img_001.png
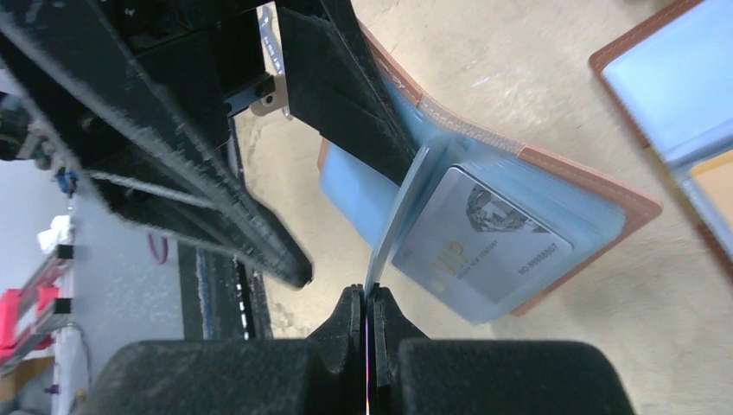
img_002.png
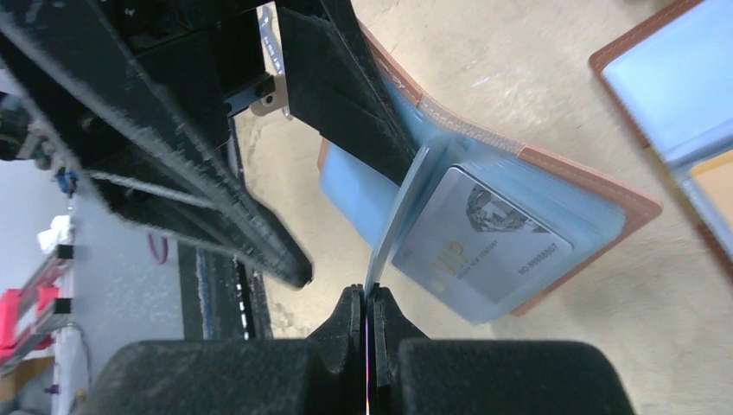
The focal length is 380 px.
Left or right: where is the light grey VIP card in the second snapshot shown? right
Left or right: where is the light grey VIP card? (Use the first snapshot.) right
